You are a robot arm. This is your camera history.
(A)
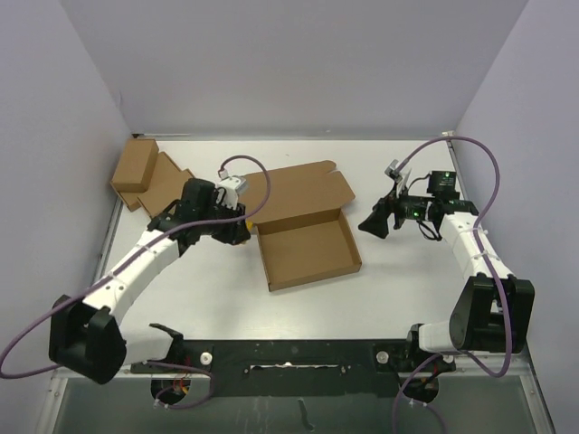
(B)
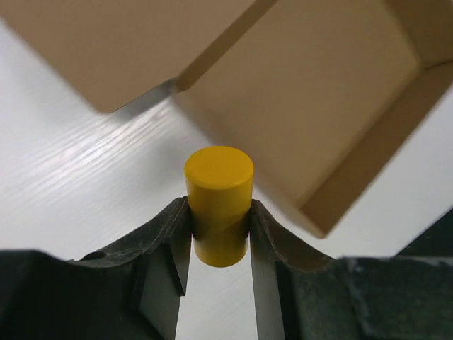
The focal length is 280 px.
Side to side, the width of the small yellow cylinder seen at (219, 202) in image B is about 2.7 centimeters.
